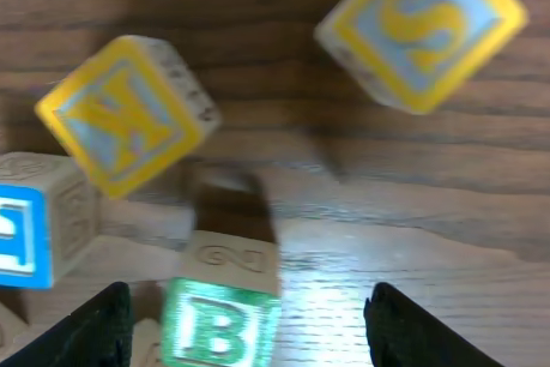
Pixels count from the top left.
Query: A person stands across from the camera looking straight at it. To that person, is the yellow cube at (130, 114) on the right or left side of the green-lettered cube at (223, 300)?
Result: Right
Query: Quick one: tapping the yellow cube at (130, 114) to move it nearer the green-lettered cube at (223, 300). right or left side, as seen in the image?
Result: Left
